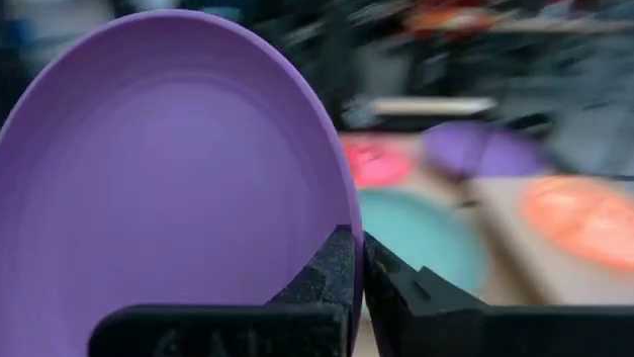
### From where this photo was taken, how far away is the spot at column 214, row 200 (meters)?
0.141 meters

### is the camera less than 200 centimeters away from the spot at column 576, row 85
no

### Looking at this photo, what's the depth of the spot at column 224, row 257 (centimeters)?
13.8 centimeters

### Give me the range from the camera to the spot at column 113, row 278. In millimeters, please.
148 millimeters

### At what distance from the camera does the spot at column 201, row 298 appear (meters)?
0.138 meters

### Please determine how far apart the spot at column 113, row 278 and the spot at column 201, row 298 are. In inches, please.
1.8 inches

